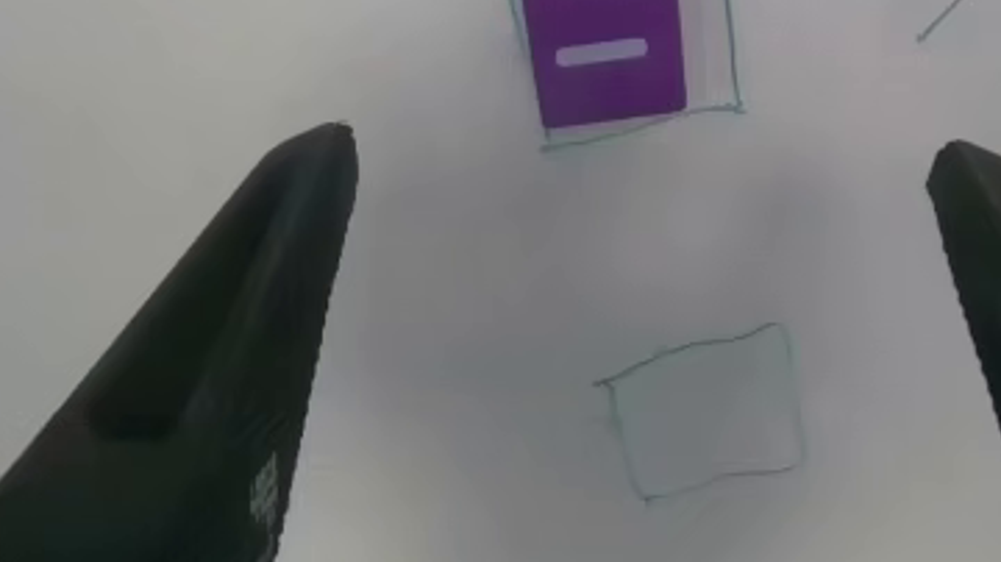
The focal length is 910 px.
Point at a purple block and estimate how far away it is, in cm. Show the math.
Location: (599, 4)
Edges: (528, 49), (680, 28)
Size in the image = √((680 - 528)² + (49 - 28)²) = 153 px
Actual size ≈ 3.0 cm
Distance from the camera = focal length × actual size / size in the image = 910 × 3.0 / 153 = 17.8 cm
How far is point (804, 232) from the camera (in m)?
0.215
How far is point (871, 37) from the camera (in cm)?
19.3
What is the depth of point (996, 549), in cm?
26.8
